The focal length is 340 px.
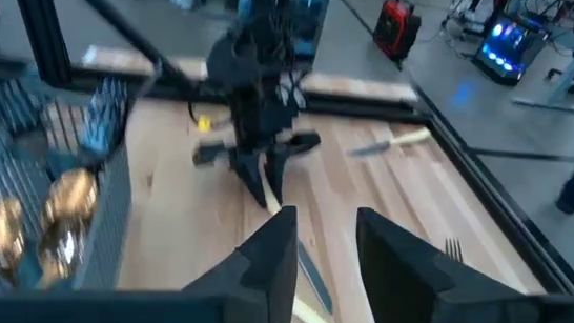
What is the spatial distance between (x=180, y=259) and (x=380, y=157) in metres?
0.390

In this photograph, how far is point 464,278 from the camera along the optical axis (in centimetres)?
6.2

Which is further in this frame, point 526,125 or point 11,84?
point 526,125

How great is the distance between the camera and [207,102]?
641mm

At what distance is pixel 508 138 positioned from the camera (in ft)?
7.675

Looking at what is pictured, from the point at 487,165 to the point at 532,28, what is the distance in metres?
1.781

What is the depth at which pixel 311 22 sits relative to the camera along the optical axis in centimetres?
246.8

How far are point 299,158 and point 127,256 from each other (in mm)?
296

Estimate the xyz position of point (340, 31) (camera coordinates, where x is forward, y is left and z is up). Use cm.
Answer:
(332.9, -52.4, 128.0)

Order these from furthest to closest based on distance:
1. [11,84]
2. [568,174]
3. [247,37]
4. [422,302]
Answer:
[568,174] > [247,37] > [11,84] > [422,302]

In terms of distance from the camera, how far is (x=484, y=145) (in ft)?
7.229

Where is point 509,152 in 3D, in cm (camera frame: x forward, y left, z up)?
(220.1, -147.4, 6.3)

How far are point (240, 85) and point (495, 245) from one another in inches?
17.20

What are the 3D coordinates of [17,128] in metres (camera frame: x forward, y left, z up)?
(0.287, 0.224, 0.027)

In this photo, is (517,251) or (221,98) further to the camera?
(221,98)

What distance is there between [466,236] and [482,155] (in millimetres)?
1878

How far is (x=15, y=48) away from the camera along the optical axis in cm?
191.8

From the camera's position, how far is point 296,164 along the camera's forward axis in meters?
0.562

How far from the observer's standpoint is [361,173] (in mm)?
575

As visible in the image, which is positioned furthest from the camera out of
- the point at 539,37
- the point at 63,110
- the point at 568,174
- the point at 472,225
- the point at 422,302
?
the point at 539,37

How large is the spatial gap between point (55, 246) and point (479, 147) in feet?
7.897

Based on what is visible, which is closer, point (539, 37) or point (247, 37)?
point (247, 37)

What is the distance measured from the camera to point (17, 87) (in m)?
0.289
